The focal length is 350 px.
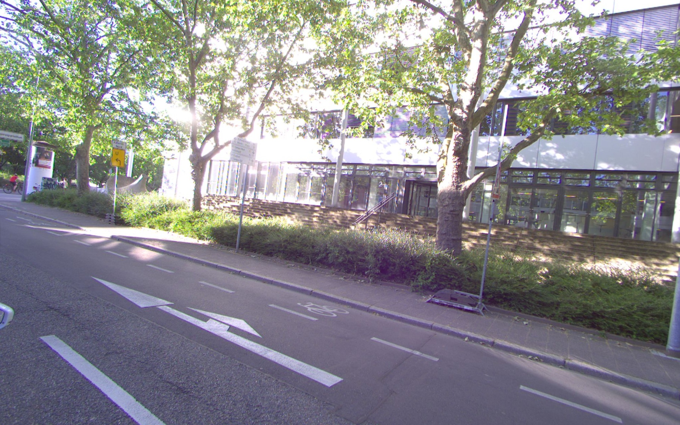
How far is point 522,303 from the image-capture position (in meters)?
7.22

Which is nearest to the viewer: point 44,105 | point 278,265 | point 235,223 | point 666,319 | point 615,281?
point 666,319

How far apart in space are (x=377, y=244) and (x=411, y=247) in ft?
2.95

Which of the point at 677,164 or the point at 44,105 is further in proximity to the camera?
the point at 44,105

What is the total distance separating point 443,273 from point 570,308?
2491 millimetres

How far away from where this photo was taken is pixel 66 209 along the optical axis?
18613 millimetres

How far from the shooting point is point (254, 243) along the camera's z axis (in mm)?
11297

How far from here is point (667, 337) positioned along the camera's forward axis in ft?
19.8

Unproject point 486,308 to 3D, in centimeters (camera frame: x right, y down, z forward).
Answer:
(306, 175, 739)

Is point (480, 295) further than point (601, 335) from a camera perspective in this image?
Yes

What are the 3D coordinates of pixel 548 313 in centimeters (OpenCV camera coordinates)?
(415, 177, 703)

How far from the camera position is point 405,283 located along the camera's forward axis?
8494 millimetres

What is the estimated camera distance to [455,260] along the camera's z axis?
813 centimetres

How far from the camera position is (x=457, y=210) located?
336 inches

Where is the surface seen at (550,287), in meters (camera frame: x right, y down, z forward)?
(4.81, 1.44, 8.02)

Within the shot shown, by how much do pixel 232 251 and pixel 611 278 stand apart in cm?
1024

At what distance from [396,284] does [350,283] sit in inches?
44.3

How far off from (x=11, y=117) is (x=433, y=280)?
49.4 metres

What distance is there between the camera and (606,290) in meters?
7.57

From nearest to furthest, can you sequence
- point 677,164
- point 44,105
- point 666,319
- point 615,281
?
point 666,319 < point 615,281 < point 677,164 < point 44,105

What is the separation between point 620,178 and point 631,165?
194 inches

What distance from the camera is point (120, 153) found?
15.3 m

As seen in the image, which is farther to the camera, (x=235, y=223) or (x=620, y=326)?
(x=235, y=223)
